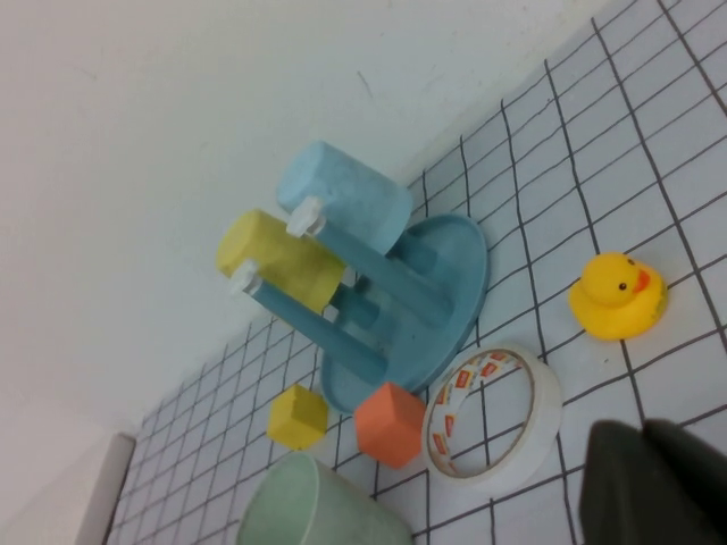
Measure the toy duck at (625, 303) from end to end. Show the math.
Real size: about 3.7 cm
Endpoints: (581, 274), (654, 323)
Size in the image = sqrt((654 - 581)^2 + (323 - 274)^2) = 88 px
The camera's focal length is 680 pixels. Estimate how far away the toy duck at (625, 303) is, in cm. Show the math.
Distance from the camera = focal length * real size / size in the image = 680 * 3.7 / 88 = 28.6 cm
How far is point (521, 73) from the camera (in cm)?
50.3
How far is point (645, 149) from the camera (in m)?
0.371
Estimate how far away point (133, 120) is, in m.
0.533
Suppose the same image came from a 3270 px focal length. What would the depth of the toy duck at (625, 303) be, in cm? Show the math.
Distance from the camera = focal length * real size / size in the image = 3270 * 3.7 / 88 = 137.5 cm
